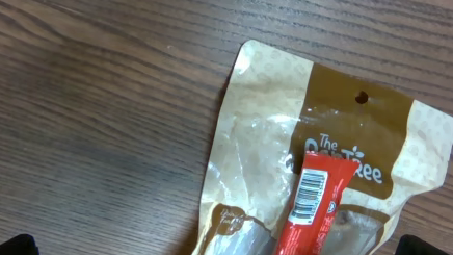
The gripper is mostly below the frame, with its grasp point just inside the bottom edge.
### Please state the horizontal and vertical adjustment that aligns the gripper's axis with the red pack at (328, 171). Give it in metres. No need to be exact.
right: 0.07 metres, down: 0.03 metres

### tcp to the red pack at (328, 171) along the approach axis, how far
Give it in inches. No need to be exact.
3 inches

